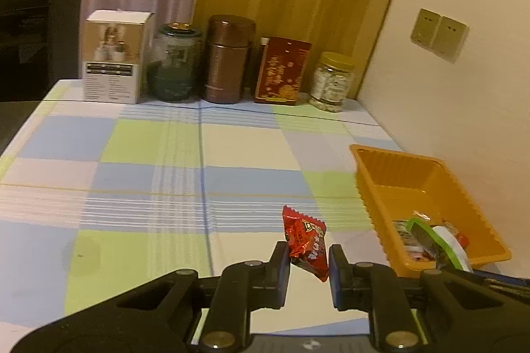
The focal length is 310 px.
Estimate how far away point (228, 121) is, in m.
0.63
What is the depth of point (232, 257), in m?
0.37
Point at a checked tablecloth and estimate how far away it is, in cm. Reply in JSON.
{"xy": [152, 177], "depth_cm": 43.6}
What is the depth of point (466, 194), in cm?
51.5
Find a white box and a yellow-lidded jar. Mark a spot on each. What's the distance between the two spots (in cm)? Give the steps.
White box: pixel (114, 60), depth ≈ 51.3 cm
Yellow-lidded jar: pixel (334, 83), depth ≈ 75.6 cm
Difference in the image plane ≈ 45.5 cm
Depth difference = 75.6 - 51.3 = 24.3 cm
Distance = sqrt(difference in the image plane^2 + depth difference^2) = sqrt(45.5^2 + 24.3^2) = 51.6 cm
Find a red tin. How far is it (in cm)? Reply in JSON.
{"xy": [281, 67], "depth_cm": 69.2}
